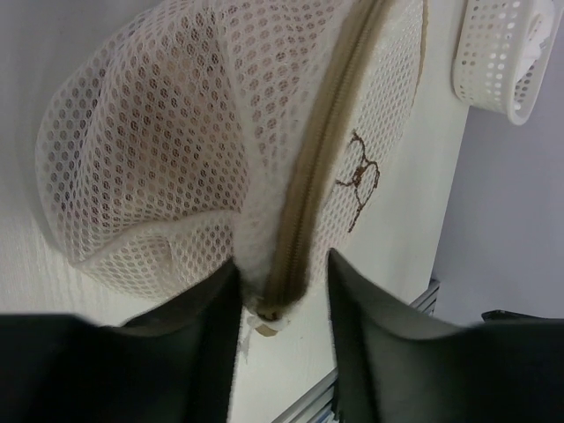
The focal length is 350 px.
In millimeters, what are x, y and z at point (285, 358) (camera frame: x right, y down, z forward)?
(-1, 152, 361)

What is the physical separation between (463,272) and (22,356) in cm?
80.7

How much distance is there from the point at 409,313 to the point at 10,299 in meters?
0.178

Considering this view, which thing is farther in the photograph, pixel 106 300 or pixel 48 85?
pixel 106 300

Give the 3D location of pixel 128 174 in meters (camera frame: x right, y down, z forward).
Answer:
(-0.066, -0.016, 0.144)

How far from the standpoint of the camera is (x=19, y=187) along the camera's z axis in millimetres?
151

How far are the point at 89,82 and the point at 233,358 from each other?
131 mm

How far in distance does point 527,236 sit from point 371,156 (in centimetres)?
62.8

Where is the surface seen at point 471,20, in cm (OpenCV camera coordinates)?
(24.6, -25.8, 45.6)

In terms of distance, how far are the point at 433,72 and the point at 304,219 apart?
0.439m

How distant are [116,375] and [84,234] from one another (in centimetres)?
13.4

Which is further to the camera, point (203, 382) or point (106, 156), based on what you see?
point (106, 156)

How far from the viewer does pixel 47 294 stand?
17.1 centimetres

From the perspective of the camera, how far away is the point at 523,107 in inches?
22.85

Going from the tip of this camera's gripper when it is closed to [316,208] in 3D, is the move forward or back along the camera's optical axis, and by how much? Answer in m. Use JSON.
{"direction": "back", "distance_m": 0.052}

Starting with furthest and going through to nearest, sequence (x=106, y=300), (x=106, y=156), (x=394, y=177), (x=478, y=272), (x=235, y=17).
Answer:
1. (x=478, y=272)
2. (x=394, y=177)
3. (x=106, y=300)
4. (x=106, y=156)
5. (x=235, y=17)

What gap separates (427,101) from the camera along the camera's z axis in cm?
46.0

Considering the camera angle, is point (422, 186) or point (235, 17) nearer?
point (235, 17)

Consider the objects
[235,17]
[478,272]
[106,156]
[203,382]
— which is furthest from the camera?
[478,272]

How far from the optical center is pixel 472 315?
0.730m

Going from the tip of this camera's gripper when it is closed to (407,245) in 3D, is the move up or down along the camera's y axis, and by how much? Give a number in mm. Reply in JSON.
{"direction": "down", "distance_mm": 32}

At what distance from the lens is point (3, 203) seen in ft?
0.488

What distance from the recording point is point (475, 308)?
724 mm

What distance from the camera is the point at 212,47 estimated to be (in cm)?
11.7

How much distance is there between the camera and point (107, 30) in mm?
161

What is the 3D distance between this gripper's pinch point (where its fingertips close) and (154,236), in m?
0.063

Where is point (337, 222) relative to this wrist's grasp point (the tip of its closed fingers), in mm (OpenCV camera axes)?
(25, -14, 15)
